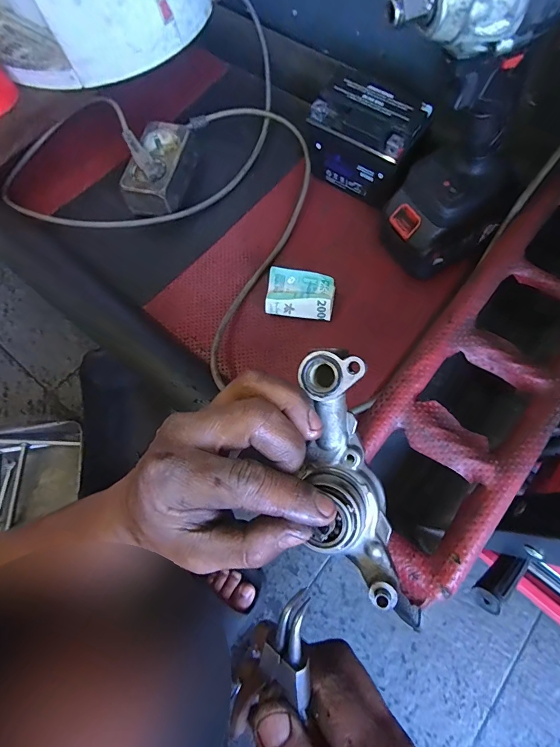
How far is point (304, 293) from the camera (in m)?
0.35
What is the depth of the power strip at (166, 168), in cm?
42.4
